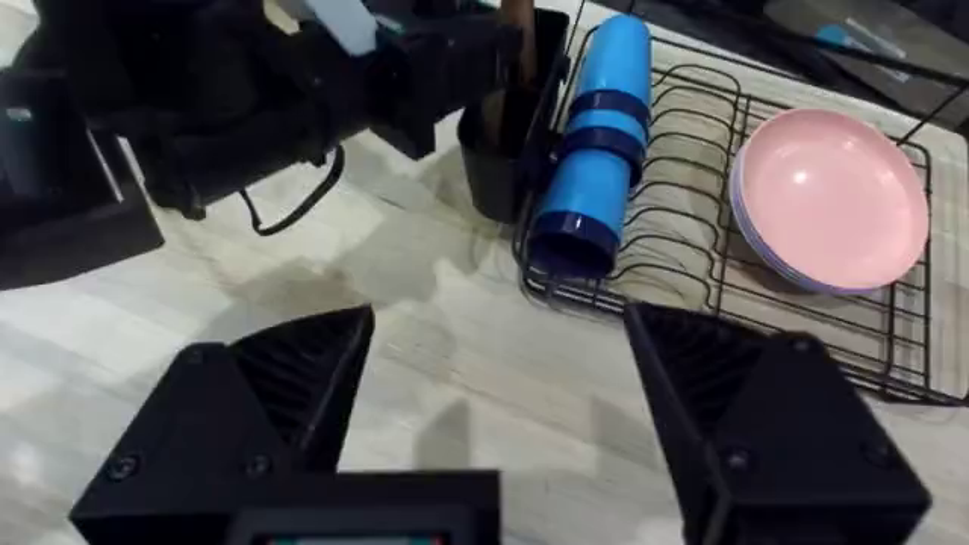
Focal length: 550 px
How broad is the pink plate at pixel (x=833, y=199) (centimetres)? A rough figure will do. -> 18
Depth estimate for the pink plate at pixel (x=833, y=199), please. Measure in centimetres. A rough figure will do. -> 52
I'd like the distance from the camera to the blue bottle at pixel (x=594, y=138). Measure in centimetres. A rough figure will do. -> 46
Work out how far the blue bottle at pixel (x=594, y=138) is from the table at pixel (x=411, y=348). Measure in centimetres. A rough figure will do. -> 24
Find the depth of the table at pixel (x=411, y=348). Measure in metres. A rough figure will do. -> 0.48
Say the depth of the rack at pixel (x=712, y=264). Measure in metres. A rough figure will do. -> 0.52
